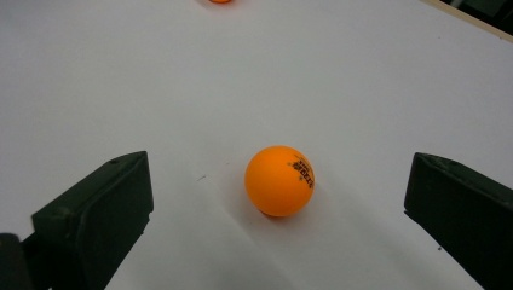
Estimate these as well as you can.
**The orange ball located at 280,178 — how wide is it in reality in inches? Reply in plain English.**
Close to 1.5 inches.

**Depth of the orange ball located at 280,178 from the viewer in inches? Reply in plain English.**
Around 5.3 inches.

